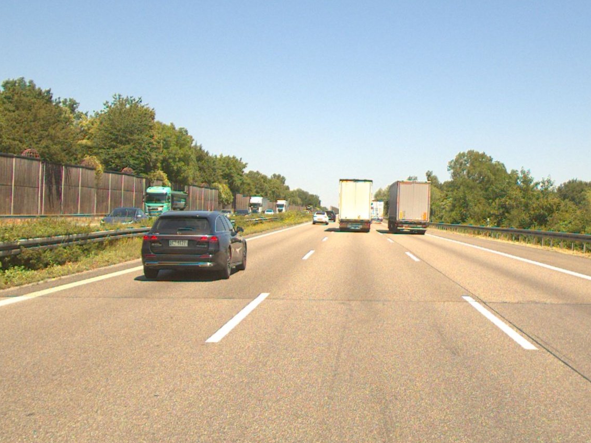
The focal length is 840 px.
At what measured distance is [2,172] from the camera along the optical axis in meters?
70.3

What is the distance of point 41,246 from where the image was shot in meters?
20.3

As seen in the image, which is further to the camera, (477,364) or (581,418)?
(477,364)

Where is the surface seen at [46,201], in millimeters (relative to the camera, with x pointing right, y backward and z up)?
(-23110, -81217, 1764)

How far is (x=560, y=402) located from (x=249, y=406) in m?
2.54

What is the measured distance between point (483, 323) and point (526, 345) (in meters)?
1.84

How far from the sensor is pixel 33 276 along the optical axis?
1862 cm

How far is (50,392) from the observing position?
23.8ft

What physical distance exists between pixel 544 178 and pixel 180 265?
2257 inches

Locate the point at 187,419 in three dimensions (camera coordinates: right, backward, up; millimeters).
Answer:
(-785, -6317, -1382)

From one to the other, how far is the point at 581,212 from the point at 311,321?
44.5 m

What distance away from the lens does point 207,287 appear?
55.1 ft

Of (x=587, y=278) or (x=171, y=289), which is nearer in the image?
(x=171, y=289)

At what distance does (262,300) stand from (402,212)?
5048 cm

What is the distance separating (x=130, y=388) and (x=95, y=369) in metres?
0.99

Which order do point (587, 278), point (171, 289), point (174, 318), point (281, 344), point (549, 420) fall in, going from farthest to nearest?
1. point (587, 278)
2. point (171, 289)
3. point (174, 318)
4. point (281, 344)
5. point (549, 420)

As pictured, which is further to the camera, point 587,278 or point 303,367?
point 587,278

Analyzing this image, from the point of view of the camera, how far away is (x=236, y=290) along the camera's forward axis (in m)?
16.0

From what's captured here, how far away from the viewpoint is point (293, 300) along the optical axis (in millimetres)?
14472

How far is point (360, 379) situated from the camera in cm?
776

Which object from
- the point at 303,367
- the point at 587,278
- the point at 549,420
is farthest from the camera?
the point at 587,278

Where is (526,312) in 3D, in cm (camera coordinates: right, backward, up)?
(360, -1290, -135)

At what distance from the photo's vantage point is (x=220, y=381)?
7.61 m
